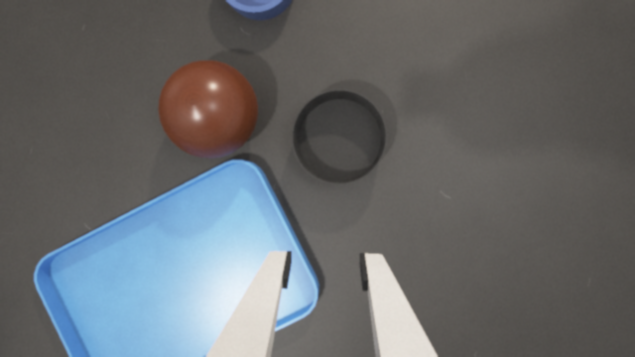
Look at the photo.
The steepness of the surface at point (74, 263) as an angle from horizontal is 0 deg.
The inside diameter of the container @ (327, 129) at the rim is 2.5 in.
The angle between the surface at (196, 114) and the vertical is 78 deg.
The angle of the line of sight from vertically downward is 4 deg.
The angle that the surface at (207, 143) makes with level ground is 50 deg.
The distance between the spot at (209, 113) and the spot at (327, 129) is 3.6 in.
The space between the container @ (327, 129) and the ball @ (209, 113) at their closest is 1.0 in.
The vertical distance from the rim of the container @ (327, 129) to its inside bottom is 1.0 in.
